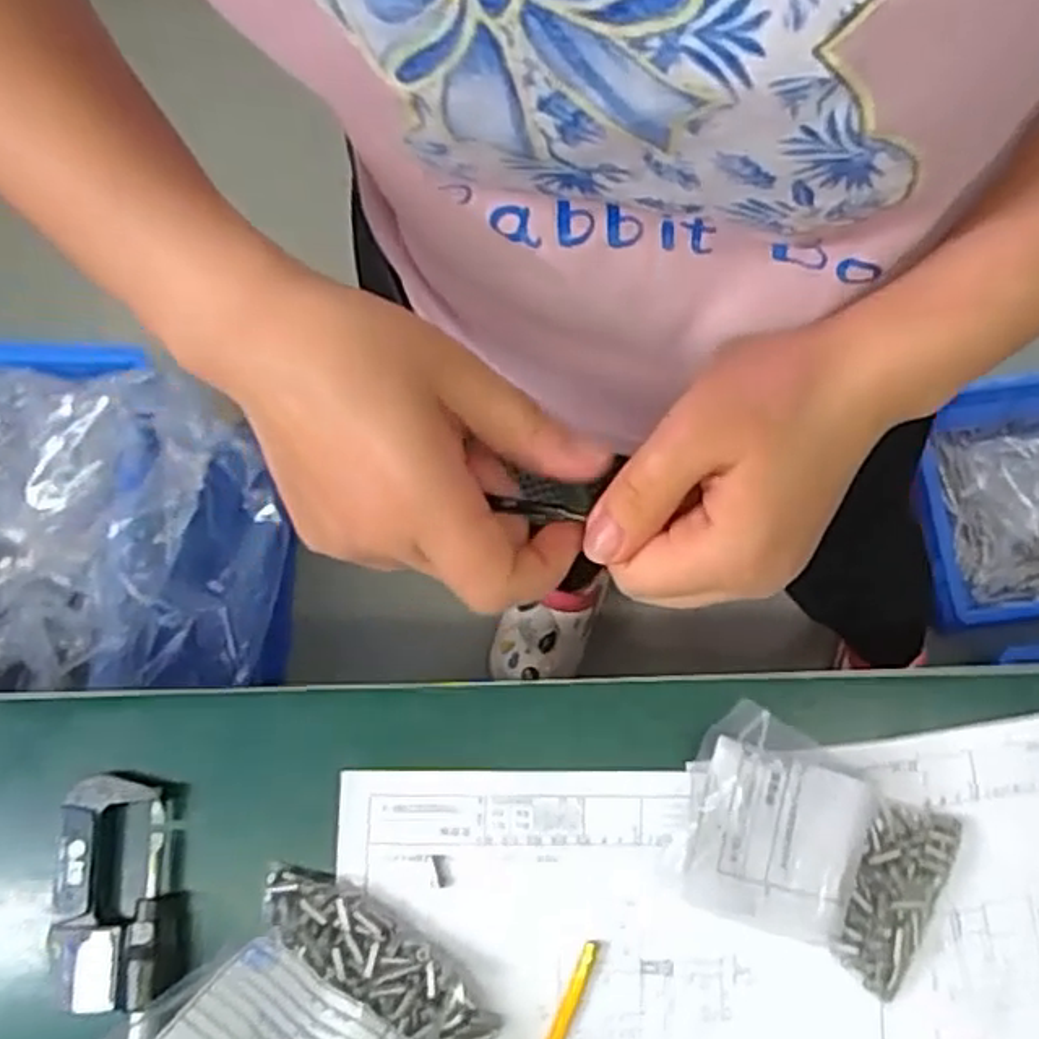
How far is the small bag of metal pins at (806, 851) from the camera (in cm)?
46.2
